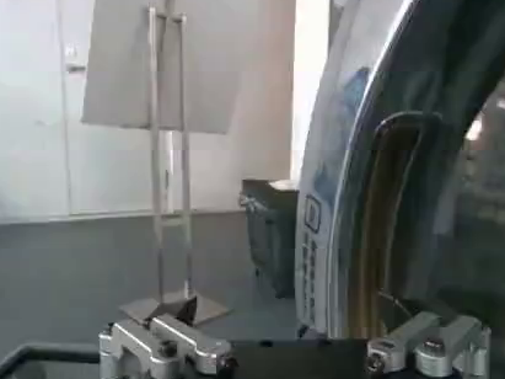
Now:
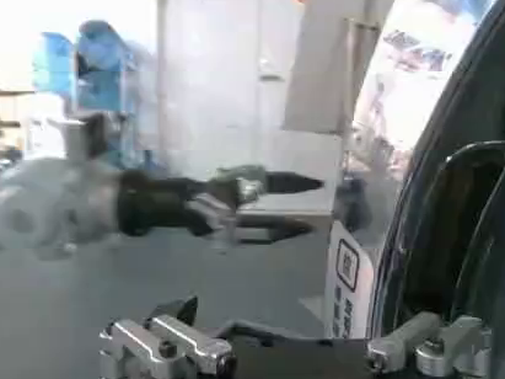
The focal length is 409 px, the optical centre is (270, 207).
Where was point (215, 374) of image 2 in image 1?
on the gripper
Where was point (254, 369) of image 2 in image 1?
on the gripper
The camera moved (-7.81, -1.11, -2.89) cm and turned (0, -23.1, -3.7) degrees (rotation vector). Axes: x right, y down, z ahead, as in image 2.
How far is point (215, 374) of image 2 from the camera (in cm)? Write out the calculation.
In image 1: it moves with the camera, so can't triangulate
Depth by eye: about 13.2 cm
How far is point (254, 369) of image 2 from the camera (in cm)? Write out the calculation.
In image 1: it moves with the camera, so can't triangulate
Depth by eye: about 13.6 cm
